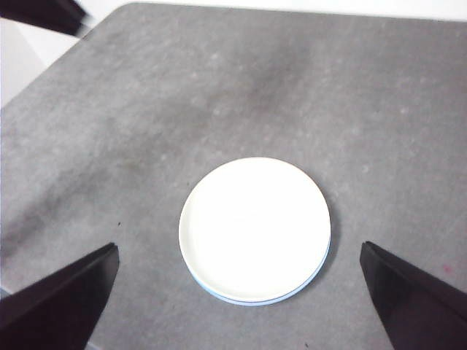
Prompt: With the gripper opened to 49 cm, will the blue plate fit between the fingers? Yes or no?
Response: yes

Prompt: For this image, determine the depth of the blue plate. In cm, please.
Response: 39.8 cm

Prompt: Compute the depth of the grey bench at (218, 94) in camera coordinates. In cm, please.
Response: 65.0 cm

